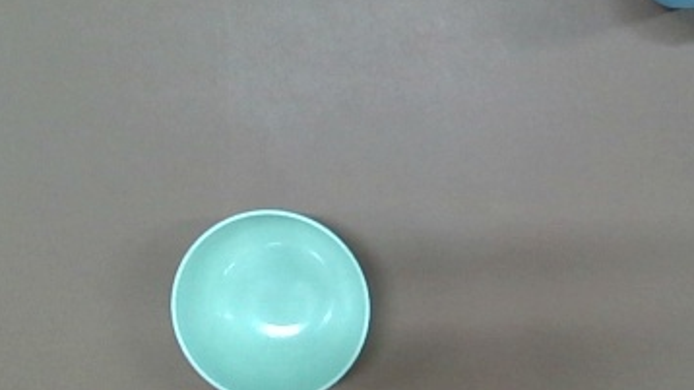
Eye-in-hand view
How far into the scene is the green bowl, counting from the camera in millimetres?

In camera coordinates, the green bowl has a depth of 559 mm.

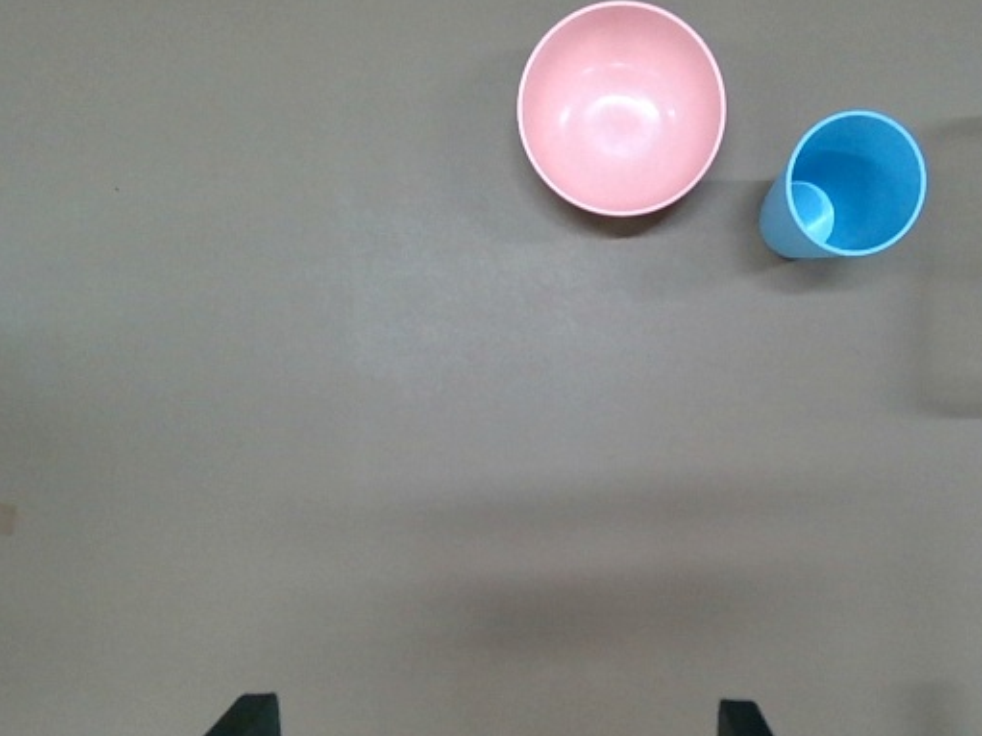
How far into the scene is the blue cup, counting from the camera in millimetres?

In camera coordinates, the blue cup has a depth of 516 mm.

